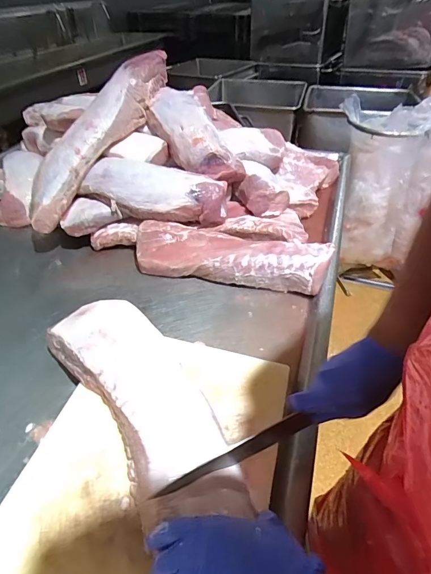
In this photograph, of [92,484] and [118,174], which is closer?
[92,484]

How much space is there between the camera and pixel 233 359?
0.601 meters

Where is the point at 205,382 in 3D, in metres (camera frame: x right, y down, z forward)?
(-0.015, 0.144, 0.553)

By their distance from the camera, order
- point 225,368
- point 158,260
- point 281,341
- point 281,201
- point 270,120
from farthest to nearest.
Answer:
point 270,120 > point 281,201 > point 158,260 > point 281,341 > point 225,368

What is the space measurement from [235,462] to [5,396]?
38.0 cm

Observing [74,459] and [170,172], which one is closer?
[74,459]

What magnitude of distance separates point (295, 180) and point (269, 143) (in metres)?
0.131

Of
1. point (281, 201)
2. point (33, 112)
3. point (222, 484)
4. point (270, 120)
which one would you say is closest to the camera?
point (222, 484)

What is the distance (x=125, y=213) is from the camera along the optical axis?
2.724ft

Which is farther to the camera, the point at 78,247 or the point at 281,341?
the point at 78,247

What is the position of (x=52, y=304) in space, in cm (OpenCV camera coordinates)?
(-32.4, 3.4, 73.2)

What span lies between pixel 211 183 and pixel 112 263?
0.290 metres

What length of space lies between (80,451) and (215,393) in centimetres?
19.9

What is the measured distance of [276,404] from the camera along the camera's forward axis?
1.763ft

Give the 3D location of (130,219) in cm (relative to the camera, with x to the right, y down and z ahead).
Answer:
(-19.4, -15.5, 84.3)

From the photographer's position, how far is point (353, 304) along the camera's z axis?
192.8cm

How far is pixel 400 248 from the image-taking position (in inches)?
73.67

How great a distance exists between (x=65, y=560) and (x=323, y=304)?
537mm

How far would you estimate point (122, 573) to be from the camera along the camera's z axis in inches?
15.33

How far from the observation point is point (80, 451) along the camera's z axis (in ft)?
1.598

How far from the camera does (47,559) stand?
395 mm

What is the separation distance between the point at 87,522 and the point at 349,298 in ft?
5.752

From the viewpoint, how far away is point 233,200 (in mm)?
942
